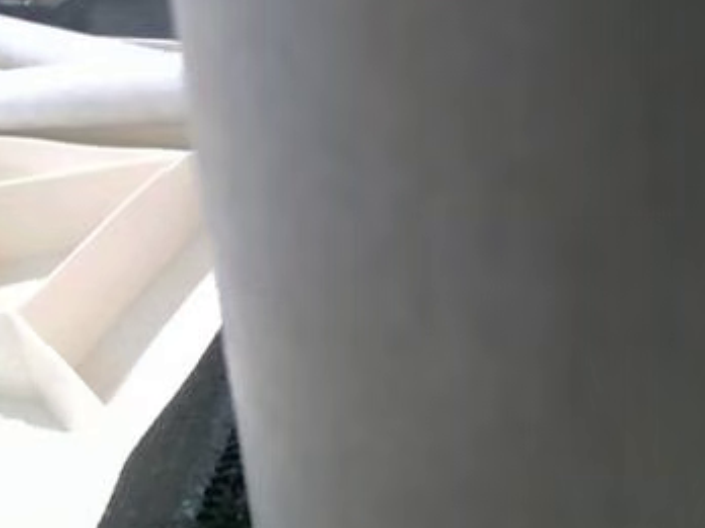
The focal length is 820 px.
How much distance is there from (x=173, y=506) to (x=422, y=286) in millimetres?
27

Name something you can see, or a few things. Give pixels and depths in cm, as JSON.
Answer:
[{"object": "leg", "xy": [588, 187], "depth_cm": 4.5}]

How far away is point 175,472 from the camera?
6.5 centimetres

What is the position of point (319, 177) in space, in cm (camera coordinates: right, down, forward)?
(-0.2, -0.5, 4.9)

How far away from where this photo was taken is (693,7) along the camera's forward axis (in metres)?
0.039

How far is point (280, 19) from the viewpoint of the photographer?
46mm

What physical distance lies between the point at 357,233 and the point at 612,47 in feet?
0.061

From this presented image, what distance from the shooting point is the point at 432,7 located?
0.043 meters

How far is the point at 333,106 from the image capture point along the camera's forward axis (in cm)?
4.7

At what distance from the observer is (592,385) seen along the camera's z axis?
0.163 feet

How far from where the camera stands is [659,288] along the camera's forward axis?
0.152 feet

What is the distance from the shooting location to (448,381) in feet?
0.171

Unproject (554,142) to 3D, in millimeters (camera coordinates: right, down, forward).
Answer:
(11, -7, 44)
